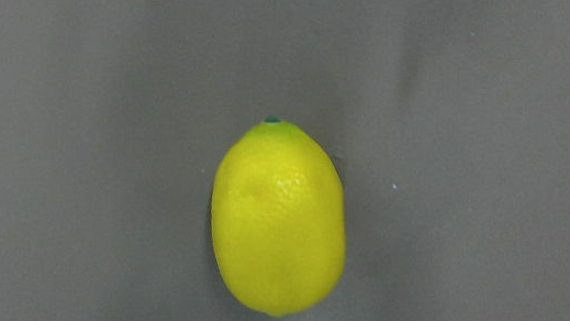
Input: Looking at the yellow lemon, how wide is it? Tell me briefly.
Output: About 5.9 cm.
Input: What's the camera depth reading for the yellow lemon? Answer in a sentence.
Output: It's 21.5 cm away.
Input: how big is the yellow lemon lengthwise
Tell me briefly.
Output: Around 8.8 cm long.
